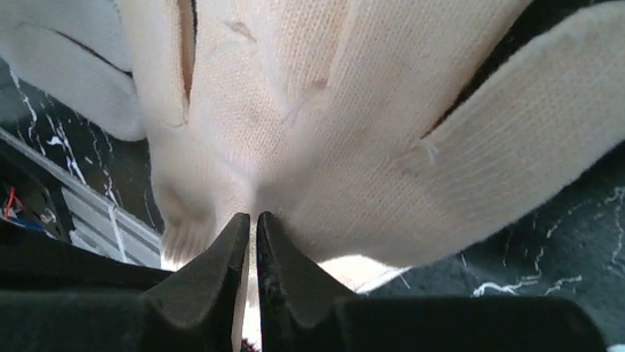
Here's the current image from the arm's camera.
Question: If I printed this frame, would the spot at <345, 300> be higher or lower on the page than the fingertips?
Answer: lower

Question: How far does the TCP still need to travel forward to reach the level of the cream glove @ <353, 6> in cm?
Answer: approximately 0.7 cm

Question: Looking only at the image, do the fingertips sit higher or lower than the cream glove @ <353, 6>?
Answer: lower

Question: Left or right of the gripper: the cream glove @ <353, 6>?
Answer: right

